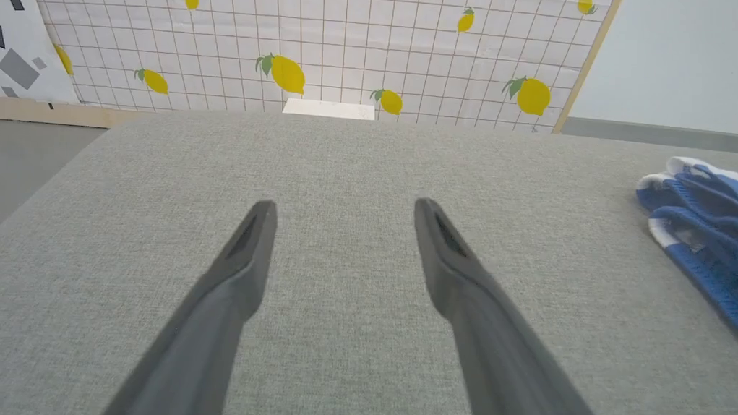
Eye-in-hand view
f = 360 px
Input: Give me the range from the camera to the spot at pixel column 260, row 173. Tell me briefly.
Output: Estimated at 28.6 centimetres.
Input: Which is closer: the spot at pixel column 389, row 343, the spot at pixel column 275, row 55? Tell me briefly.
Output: That's the spot at pixel column 389, row 343.
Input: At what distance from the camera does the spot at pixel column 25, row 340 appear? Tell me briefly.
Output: The spot at pixel column 25, row 340 sits about 16.6 centimetres away.
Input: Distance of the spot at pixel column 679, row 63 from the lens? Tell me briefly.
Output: 100.9 centimetres.
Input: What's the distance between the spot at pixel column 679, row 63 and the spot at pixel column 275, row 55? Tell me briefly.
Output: Approximately 109.4 centimetres.
